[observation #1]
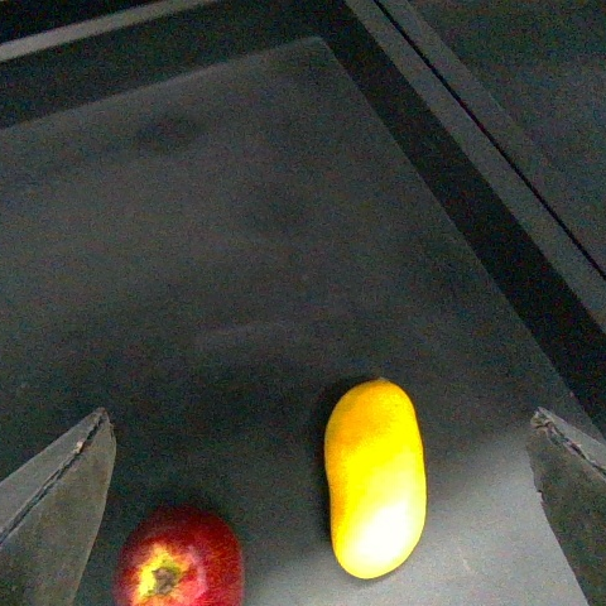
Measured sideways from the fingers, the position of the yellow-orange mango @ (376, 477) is 2.2 inches right.
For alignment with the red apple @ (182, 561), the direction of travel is left.
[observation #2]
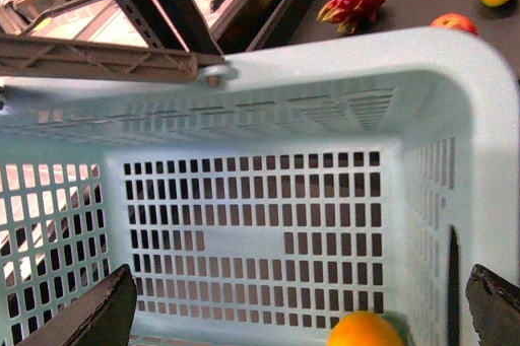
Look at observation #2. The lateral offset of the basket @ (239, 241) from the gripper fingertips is 1.1 inches left.
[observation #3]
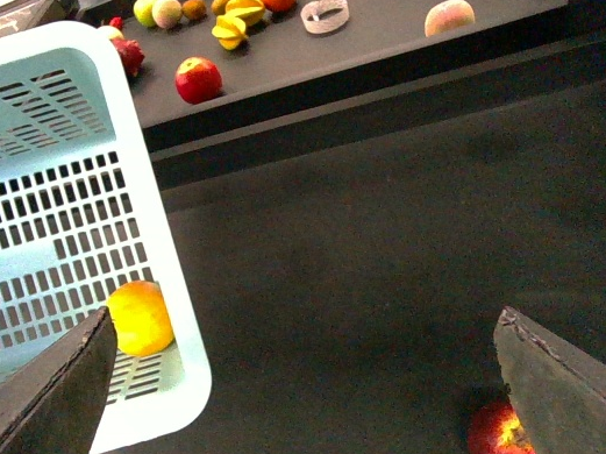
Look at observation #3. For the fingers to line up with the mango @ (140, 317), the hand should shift 4.3 inches left.
